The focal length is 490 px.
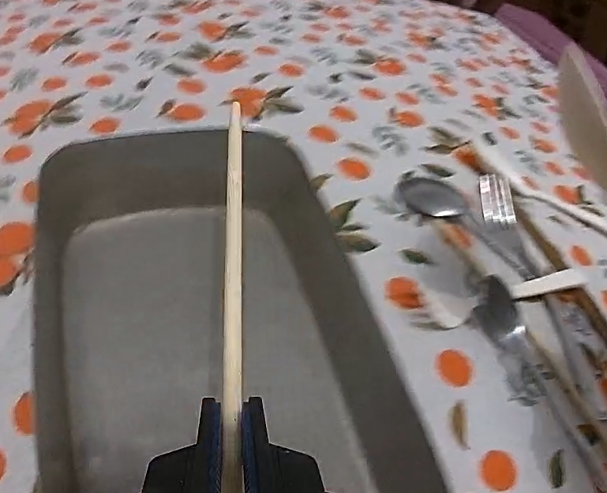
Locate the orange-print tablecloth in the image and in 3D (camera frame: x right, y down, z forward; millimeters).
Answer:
(155, 48), at (-128, -182, 399)

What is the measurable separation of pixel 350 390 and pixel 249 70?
0.966 ft

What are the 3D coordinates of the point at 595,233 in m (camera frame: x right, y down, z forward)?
(0.247, -0.017, 0.355)

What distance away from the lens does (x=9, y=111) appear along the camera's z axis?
11.96 inches

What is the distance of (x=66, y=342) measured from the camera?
0.634ft

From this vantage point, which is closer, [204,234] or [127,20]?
[204,234]

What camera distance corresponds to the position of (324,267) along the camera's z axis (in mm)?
216

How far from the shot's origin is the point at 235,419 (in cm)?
11.7

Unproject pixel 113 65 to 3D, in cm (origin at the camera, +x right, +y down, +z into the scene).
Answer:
(-15.5, -15.7, 36.8)

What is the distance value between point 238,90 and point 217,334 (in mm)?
225

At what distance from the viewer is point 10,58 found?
359mm

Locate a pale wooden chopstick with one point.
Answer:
[234,261]

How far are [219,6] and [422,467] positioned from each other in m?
0.505

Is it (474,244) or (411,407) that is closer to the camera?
(411,407)

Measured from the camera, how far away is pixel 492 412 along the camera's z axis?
22.2 cm

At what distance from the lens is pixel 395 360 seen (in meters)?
0.166

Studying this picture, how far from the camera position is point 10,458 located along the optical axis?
0.155 meters

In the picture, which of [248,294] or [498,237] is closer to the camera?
[248,294]

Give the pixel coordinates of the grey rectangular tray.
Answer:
(56, 308)

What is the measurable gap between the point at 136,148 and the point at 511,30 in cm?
111.6
